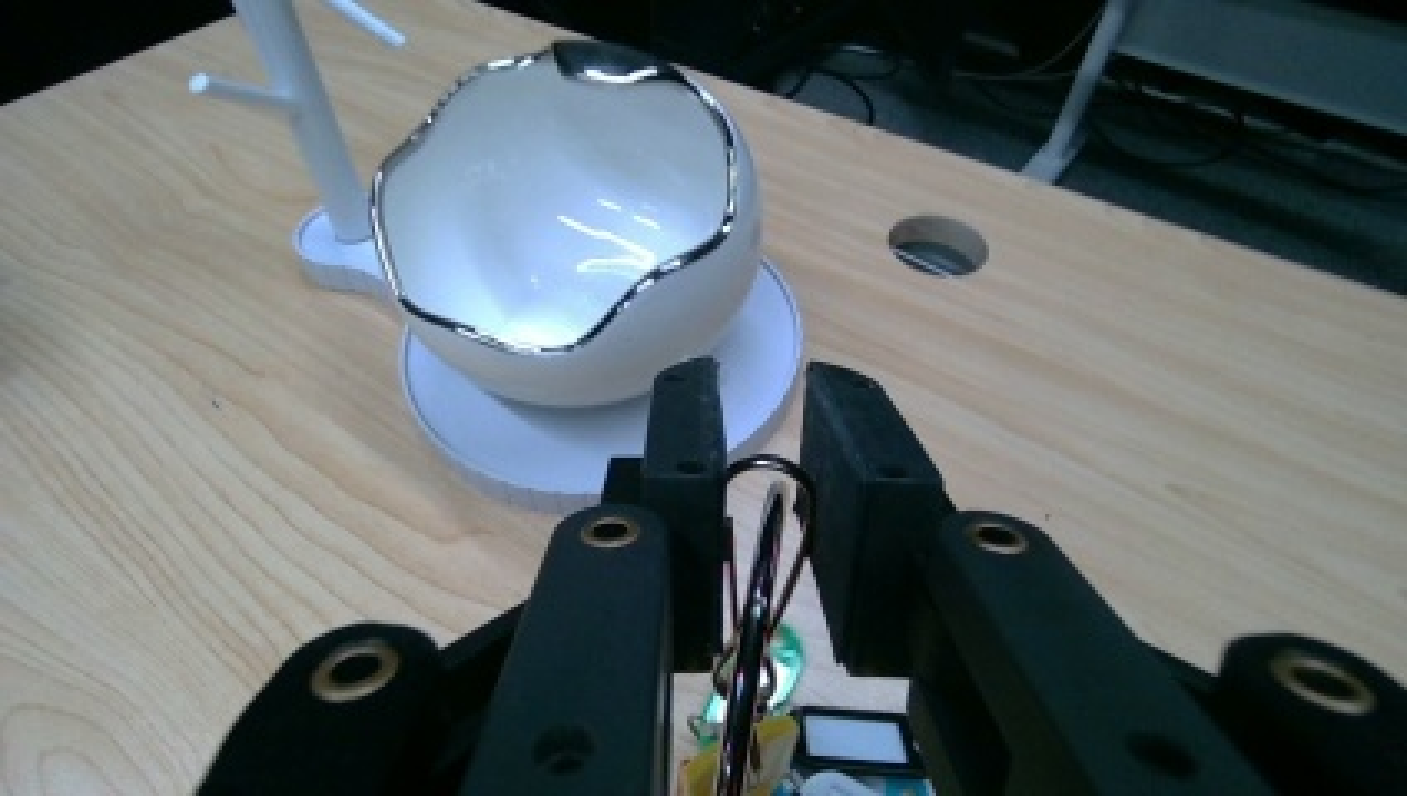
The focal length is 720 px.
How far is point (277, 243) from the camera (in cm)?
36.8
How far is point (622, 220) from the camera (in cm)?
29.9
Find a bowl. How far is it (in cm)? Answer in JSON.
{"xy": [569, 213], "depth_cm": 29.7}
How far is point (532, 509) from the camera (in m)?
0.265
